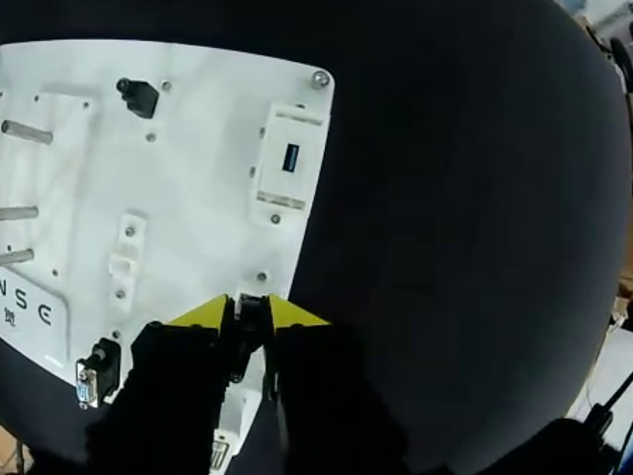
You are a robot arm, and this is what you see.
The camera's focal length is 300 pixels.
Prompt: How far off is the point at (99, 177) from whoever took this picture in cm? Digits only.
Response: 13.8

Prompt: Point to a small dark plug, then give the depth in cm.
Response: (250, 315), 10.3 cm

